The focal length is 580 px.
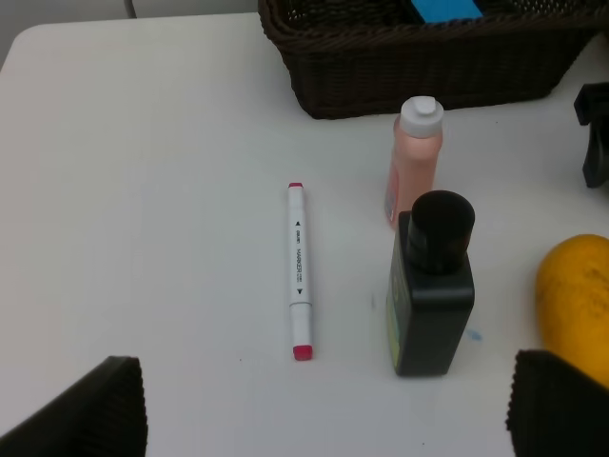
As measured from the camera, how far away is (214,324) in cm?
40.7

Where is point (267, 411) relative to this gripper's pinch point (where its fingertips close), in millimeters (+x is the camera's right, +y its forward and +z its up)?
(-30, 246, -84)

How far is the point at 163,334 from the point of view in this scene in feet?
1.324

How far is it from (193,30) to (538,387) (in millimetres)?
589

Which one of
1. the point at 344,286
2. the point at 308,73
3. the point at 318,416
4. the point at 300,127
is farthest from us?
the point at 300,127

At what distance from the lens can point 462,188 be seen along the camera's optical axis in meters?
0.481

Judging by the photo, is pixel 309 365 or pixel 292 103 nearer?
pixel 309 365

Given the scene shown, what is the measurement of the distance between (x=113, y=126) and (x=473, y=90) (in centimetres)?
32.6

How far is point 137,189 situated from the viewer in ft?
1.591

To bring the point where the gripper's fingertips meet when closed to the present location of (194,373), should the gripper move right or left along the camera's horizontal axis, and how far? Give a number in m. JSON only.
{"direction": "left", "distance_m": 0.080}

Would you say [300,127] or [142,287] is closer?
[142,287]

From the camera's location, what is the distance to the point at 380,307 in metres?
0.413

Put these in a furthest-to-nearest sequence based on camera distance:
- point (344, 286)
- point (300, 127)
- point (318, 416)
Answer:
point (300, 127) → point (344, 286) → point (318, 416)

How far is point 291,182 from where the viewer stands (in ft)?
1.601

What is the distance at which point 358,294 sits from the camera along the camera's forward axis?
1.378 feet

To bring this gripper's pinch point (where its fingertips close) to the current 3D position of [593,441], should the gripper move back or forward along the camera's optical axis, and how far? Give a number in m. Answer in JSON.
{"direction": "back", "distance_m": 0.034}

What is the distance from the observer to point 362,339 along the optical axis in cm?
39.8

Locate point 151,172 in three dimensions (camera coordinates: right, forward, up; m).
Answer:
(-0.135, 0.496, 0.051)

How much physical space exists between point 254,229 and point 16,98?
0.285 metres

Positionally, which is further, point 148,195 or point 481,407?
point 148,195

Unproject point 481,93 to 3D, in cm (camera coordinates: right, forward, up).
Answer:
(15.4, 52.0, 12.4)

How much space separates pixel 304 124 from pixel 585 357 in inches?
12.08

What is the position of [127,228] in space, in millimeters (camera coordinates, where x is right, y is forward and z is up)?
(-145, 461, 4)

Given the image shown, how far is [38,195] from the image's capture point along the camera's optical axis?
0.482 m

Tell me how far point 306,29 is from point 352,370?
14.49 inches

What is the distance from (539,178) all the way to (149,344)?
33.6 cm

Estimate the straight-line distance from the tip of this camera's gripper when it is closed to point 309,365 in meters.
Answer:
0.271
